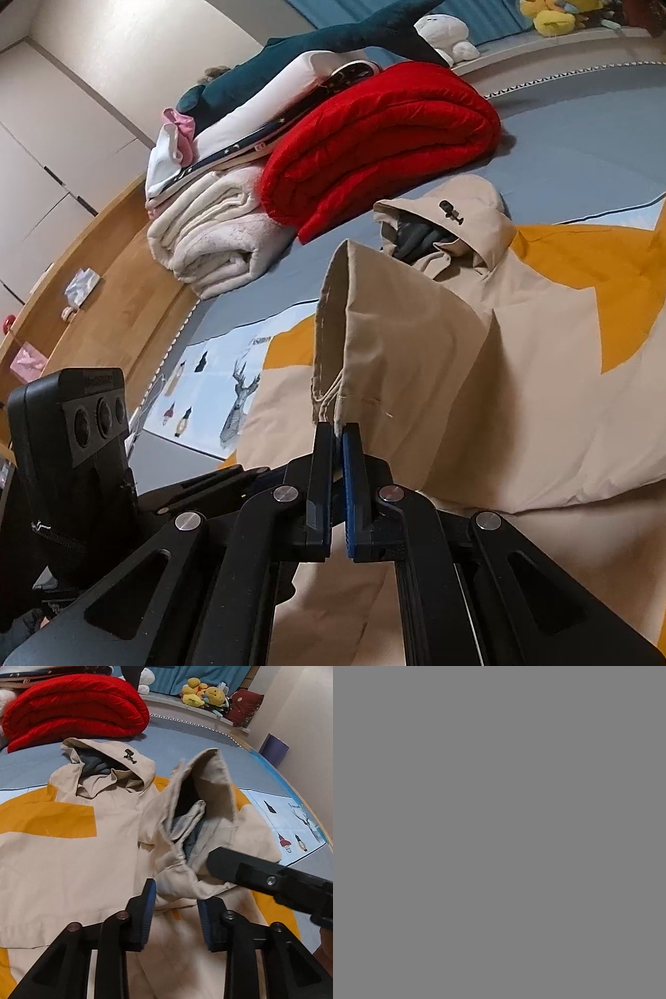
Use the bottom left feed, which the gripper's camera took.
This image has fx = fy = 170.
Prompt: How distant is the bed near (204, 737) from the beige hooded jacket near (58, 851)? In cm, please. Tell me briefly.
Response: Straight line: 95 cm.

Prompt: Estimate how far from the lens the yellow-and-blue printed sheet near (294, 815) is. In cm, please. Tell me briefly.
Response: The camera is 59 cm from the yellow-and-blue printed sheet near (294, 815).

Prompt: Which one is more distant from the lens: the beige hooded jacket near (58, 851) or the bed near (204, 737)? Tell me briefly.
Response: It would be the bed.

